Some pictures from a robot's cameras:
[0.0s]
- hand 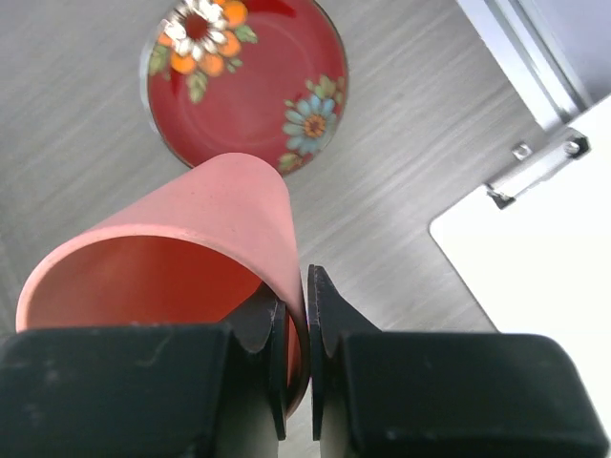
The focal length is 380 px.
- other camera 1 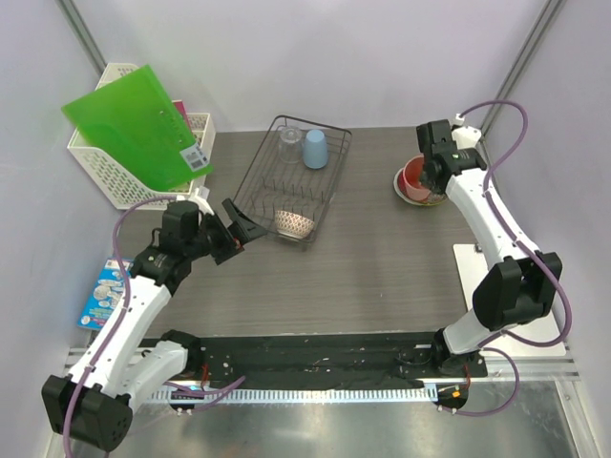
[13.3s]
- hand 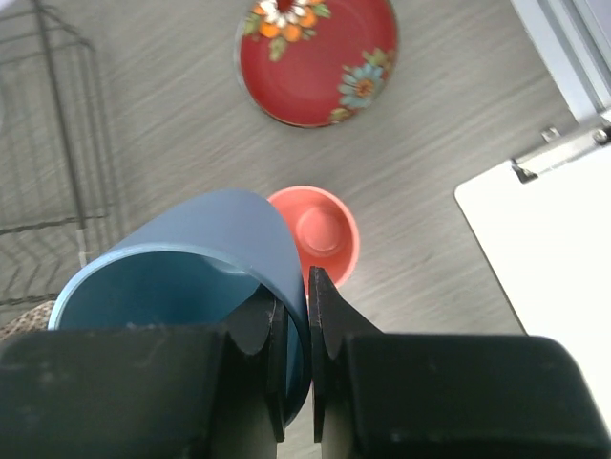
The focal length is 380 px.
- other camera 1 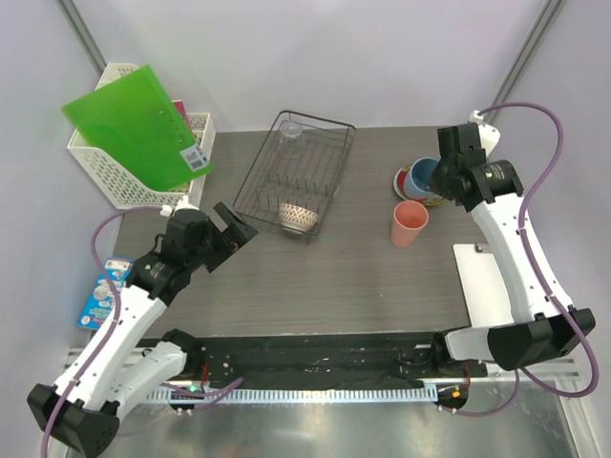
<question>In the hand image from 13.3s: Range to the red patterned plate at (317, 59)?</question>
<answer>14.6in.</answer>
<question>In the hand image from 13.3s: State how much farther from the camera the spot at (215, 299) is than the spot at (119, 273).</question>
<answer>1.7in.</answer>
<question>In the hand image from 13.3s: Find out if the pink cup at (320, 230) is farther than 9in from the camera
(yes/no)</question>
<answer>Yes.</answer>
